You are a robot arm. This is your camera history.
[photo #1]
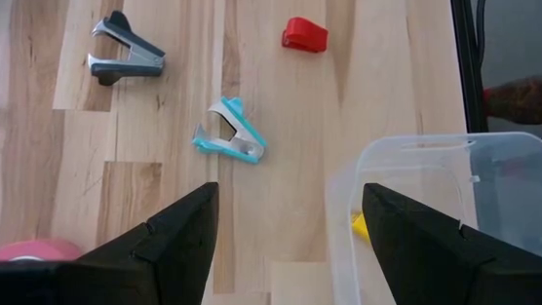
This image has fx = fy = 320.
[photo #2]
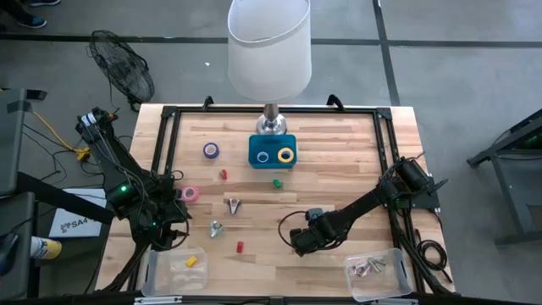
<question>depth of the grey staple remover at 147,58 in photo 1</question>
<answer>Approx. 0.248 m.</answer>
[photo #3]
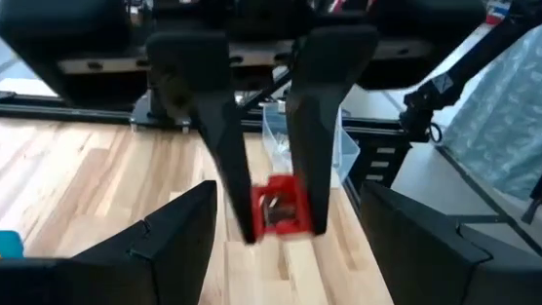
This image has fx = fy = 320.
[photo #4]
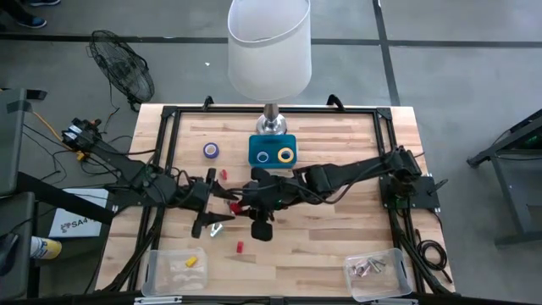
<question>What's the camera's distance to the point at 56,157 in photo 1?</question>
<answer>Approx. 0.238 m.</answer>
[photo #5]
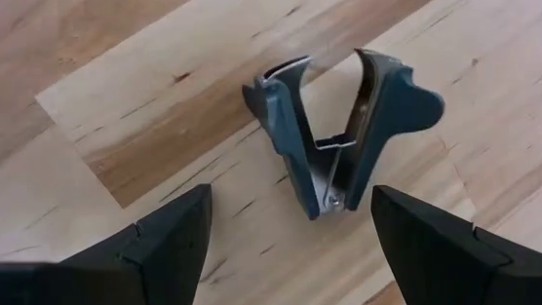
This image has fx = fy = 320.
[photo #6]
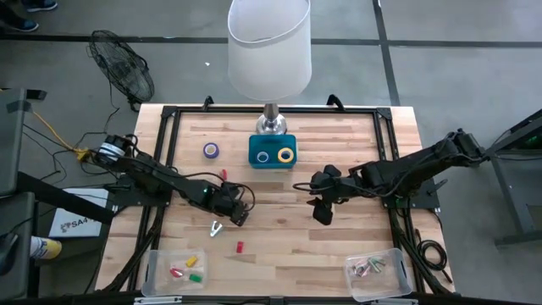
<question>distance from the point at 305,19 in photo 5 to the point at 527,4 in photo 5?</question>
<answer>Approx. 0.095 m.</answer>
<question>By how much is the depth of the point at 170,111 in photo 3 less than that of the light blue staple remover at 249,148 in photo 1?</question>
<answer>0.101 m.</answer>
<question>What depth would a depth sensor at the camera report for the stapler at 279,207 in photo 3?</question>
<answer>Approx. 0.117 m.</answer>
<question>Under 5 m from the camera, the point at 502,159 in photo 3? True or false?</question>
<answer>True.</answer>
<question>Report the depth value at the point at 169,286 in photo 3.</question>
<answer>Approx. 0.066 m.</answer>
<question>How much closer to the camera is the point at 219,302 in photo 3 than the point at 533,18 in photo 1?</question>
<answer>1.043 m.</answer>
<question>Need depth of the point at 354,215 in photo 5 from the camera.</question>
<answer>Approx. 0.125 m.</answer>
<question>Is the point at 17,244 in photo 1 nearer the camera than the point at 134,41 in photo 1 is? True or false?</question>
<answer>True.</answer>
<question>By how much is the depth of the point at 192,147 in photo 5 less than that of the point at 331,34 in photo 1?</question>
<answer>0.188 m.</answer>
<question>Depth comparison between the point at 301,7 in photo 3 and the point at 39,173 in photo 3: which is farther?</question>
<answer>The point at 39,173 in photo 3.</answer>
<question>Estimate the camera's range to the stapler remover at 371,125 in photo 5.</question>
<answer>Approx. 0.098 m.</answer>
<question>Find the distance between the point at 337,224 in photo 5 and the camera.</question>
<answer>Approx. 0.124 m.</answer>
